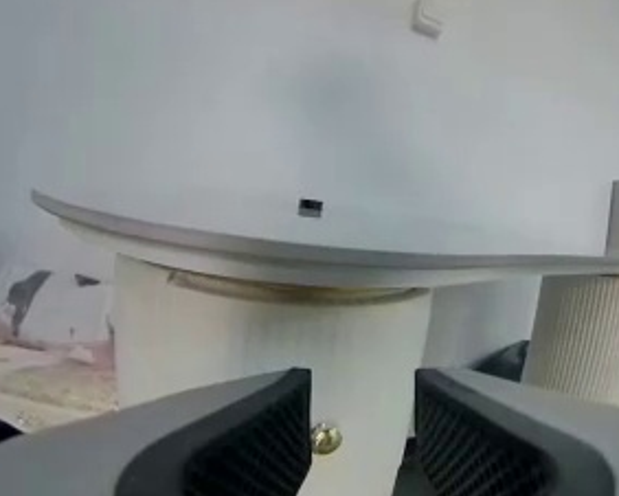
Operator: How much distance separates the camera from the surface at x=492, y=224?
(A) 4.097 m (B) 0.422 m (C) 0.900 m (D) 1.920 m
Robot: (C)
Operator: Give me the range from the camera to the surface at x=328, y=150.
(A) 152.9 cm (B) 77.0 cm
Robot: (B)
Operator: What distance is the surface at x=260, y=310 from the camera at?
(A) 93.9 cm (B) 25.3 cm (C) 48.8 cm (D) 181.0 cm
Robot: (B)
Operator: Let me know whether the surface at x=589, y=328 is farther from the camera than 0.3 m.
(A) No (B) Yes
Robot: (B)
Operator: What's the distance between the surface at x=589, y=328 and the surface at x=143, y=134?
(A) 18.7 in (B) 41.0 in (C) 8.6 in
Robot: (B)
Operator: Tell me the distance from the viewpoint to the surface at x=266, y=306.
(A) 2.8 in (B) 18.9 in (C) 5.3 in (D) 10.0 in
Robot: (D)
